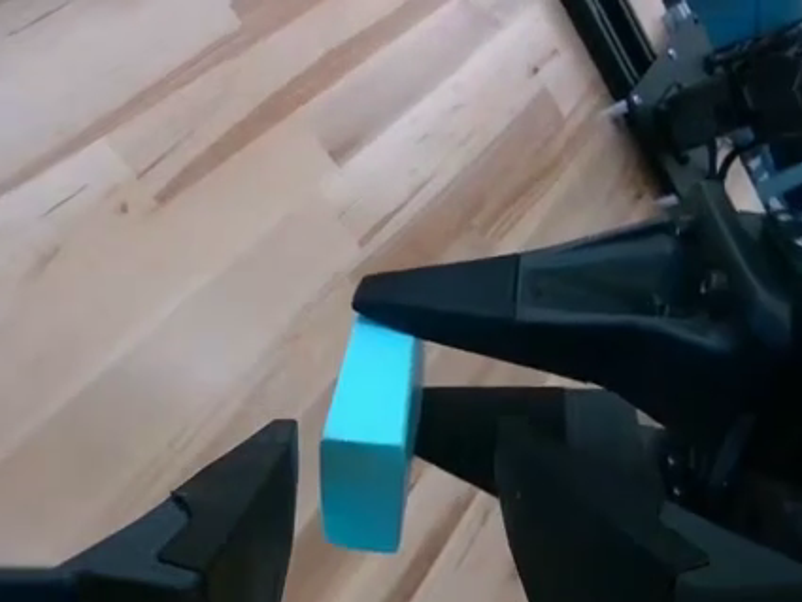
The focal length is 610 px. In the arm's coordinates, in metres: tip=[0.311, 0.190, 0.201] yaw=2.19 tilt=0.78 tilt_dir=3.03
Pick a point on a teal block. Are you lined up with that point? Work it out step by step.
Teal block: pixel (370, 450)
Where the gripper would land if lowered straight down: (396, 452)
Offset right in the image ≈ -0.005 m
Offset up in the image ≈ 0.000 m
Image right, in the arm's axes = (cos(yaw), sin(yaw)) = (cos(2.19), sin(2.19)) = (-0.580, 0.814)
Image up, in the arm's axes = (-sin(yaw), cos(yaw)) = (-0.814, -0.580)
Move = offset right * image right + offset up * image up = -0.005 * (-0.580, 0.814) + 0.000 * (-0.814, -0.580) = (0.003, -0.004) m
New position = tip + move = (0.311, 0.190) + (0.003, -0.004) = (0.314, 0.186) m
Length of the move = sqrt(0.003^2 + (-0.004)^2) = 0.005 m
Lined up (within 0.02 m)? 0.005 < 0.02, so yes
